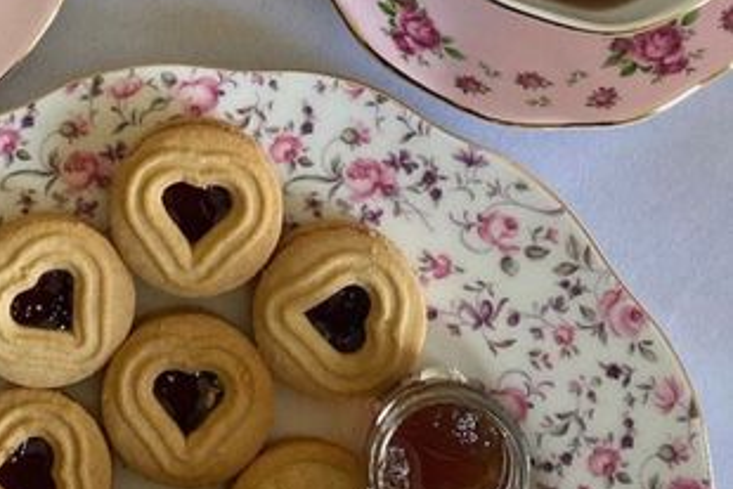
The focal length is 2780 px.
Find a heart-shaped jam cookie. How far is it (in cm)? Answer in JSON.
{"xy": [339, 313], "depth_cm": 76.3}
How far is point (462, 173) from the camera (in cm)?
76.2
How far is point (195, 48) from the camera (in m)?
0.78
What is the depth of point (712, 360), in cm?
78.4
